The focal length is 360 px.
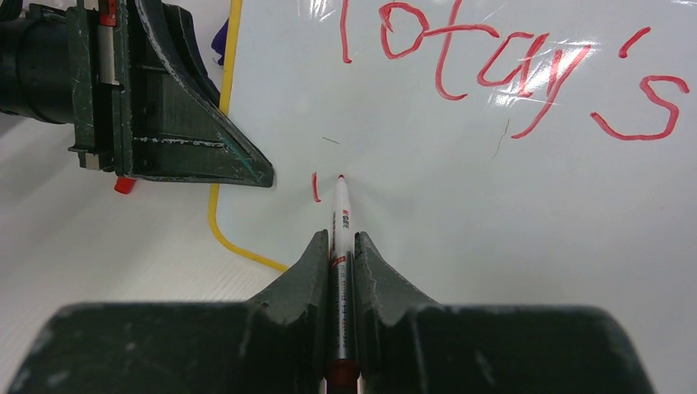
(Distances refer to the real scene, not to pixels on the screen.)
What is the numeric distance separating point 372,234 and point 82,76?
178 mm

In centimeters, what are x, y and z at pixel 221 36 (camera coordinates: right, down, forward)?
(-11.5, -15.0, 32.6)

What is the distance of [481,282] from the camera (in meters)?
0.223

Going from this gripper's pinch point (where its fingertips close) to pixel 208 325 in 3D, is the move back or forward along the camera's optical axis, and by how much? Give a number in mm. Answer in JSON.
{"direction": "back", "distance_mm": 116}

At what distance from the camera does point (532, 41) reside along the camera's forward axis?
16.4cm

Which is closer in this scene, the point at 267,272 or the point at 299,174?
the point at 299,174

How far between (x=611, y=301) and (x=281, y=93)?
0.747 feet

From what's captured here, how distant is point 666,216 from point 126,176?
0.944ft

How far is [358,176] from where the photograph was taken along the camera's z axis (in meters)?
0.214

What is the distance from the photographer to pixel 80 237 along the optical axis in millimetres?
275

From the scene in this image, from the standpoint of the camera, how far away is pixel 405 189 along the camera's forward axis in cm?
21.0

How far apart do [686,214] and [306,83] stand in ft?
0.681

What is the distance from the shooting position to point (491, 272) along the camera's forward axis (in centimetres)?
21.8

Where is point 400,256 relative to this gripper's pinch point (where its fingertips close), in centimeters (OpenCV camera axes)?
(3.7, 2.1, 8.0)

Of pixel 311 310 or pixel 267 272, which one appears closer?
pixel 311 310

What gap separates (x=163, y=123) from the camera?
0.665 feet

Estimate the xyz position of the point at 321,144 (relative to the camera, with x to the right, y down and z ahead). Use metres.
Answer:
(-0.015, -0.032, 0.210)

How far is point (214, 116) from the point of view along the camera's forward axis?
20.5 cm

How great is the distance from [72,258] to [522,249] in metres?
0.318

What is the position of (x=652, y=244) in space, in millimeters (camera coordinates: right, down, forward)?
(163, 24, 187)

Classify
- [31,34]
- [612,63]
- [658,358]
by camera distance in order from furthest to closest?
[658,358], [31,34], [612,63]

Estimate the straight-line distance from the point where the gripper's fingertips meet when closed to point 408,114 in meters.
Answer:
0.083

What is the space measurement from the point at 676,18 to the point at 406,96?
11.5 cm

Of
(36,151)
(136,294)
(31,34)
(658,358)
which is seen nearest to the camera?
(31,34)

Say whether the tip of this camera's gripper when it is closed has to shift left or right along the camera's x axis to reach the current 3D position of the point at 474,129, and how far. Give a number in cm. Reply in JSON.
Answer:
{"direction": "right", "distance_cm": 6.9}

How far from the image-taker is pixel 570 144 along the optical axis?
0.582 feet
